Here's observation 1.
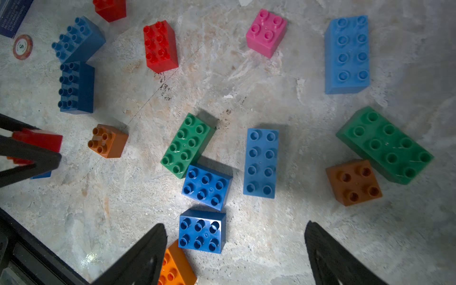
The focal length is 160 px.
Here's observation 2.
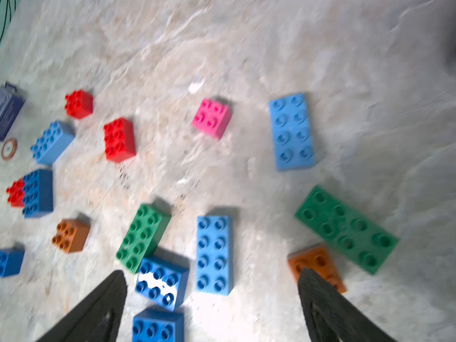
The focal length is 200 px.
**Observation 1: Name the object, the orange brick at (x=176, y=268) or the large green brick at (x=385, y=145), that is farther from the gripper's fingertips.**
large green brick

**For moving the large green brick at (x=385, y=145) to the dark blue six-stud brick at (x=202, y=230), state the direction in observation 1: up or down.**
down

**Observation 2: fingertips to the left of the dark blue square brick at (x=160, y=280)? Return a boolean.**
false

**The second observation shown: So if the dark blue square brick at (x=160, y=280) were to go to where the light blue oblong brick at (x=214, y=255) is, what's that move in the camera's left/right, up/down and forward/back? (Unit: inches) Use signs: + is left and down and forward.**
-2.1, -1.1, -0.5

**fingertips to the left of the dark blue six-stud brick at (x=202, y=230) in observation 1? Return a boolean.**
false

